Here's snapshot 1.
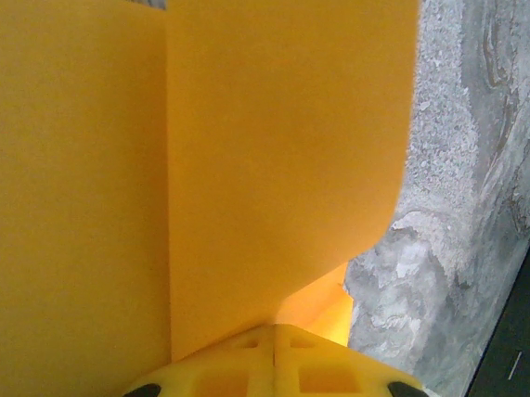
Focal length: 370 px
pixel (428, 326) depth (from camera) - 0.176 m
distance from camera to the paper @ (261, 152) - 0.065 m
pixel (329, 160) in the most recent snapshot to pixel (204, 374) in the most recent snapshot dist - 0.049 m
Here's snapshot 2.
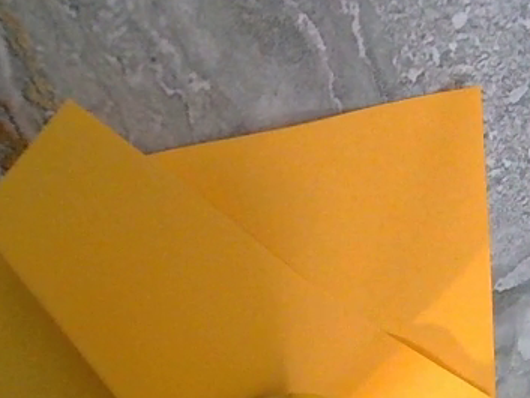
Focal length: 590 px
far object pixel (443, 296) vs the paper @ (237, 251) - Pixel (443, 296)
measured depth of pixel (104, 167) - 0.068 m
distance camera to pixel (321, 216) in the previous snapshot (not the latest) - 0.079 m
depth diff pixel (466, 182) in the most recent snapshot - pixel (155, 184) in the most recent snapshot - 0.035 m
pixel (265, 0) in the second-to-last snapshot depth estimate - 0.056 m
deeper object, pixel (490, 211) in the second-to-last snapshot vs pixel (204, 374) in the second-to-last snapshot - Pixel (490, 211) in the second-to-last snapshot
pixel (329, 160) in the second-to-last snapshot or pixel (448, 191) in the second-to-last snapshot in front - Pixel (329, 160) in the second-to-last snapshot
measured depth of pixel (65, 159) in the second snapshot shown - 0.065 m
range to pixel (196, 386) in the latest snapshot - 0.080 m
